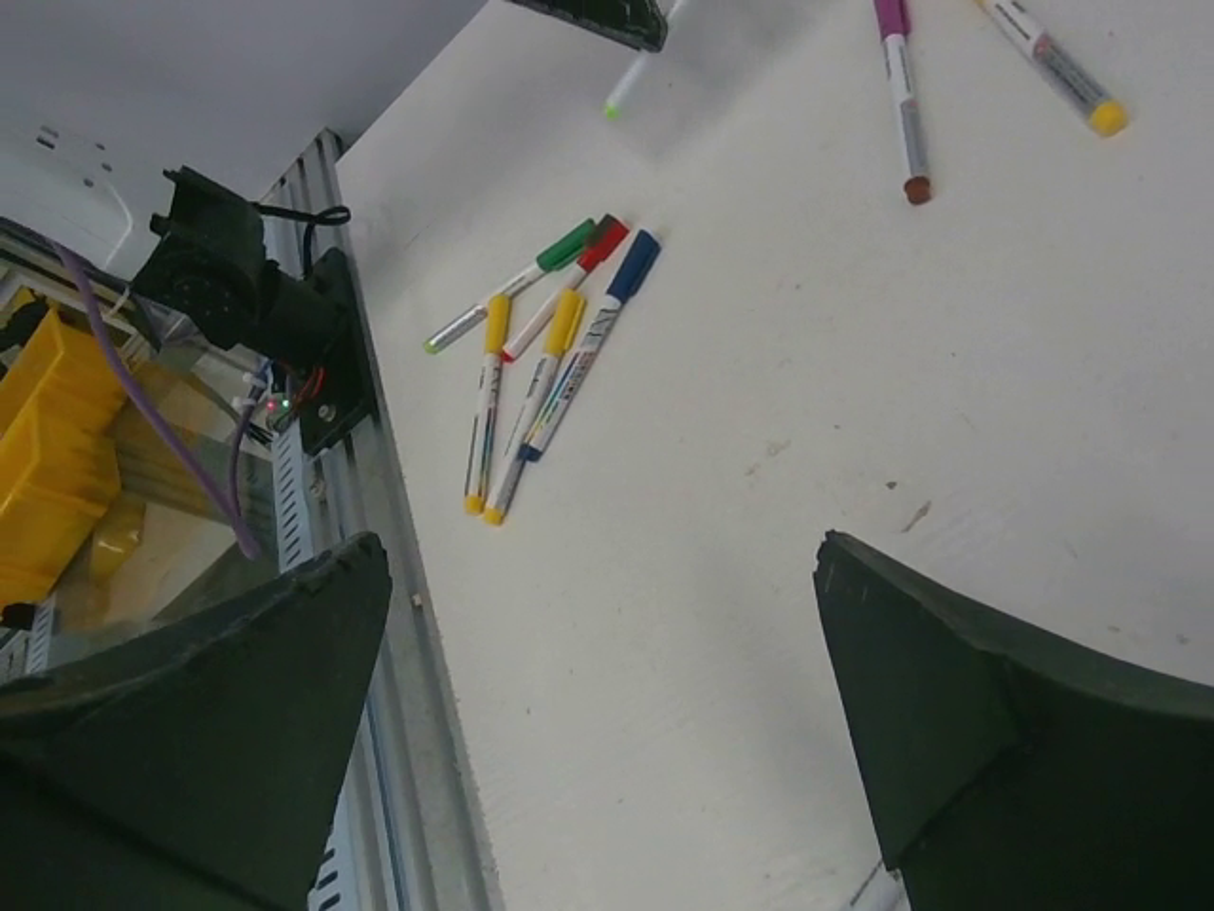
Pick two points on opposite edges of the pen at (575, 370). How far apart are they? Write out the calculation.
Physical size ≈ 13.9 cm
Endpoints: (525, 458), (652, 236)
Size in the image = √((652 - 525)² + (458 - 236)²) = 256 px
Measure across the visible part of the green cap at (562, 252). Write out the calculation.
Physical size ≈ 3.9 cm
Endpoints: (540, 269), (592, 230)
Size in the image = √((592 - 540)² + (269 - 230)²) = 65 px
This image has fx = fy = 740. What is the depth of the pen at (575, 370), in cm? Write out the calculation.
Depth = focal length · physical size / size in the image = 740 · 13.9 / 256 = 40.2 cm
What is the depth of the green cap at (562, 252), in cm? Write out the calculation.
Depth = focal length · physical size / size in the image = 740 · 3.9 / 65 = 44.4 cm
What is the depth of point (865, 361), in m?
0.310
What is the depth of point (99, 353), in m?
0.781
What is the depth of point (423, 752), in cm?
37.3
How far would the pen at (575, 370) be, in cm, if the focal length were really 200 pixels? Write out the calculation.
Depth = focal length · physical size / size in the image = 200 · 13.9 / 256 = 10.9 cm
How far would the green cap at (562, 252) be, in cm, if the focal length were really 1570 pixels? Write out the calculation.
Depth = focal length · physical size / size in the image = 1570 · 3.9 / 65 = 94.2 cm
